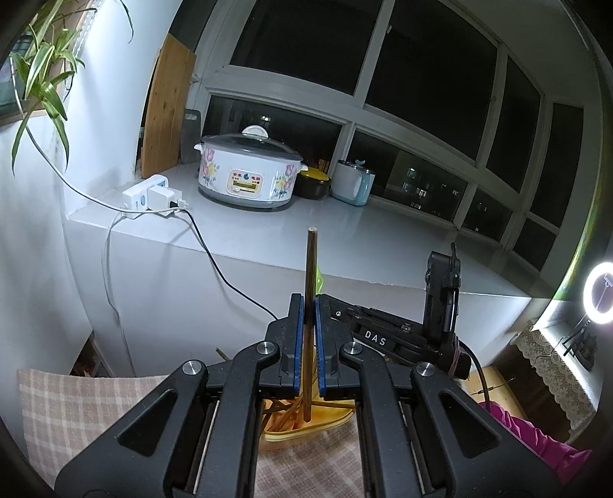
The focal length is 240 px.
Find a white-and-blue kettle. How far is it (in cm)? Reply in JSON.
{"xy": [352, 181], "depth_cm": 86.5}
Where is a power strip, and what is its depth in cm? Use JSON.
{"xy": [144, 197], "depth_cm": 36.1}
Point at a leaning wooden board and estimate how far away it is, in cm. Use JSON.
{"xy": [164, 110], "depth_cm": 54.7}
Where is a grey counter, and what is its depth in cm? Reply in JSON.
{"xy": [344, 230], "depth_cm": 61.9}
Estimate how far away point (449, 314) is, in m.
0.16
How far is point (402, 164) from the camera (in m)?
1.11
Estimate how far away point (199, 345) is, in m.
0.43
